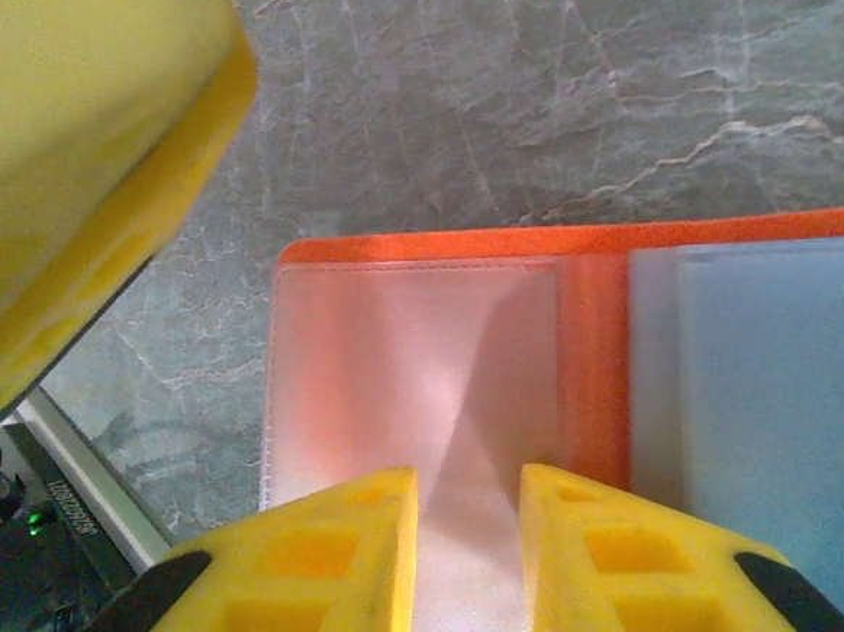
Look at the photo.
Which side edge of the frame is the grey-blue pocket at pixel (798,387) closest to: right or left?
right
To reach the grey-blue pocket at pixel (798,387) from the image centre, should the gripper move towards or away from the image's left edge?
away from
